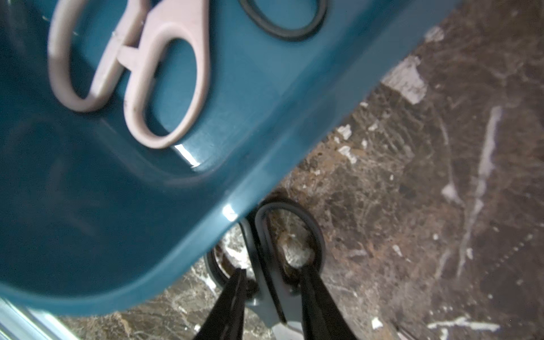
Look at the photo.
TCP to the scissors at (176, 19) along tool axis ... 3 centimetres
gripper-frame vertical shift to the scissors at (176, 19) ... 10 centimetres up
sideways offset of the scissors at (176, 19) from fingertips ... 4 centimetres left
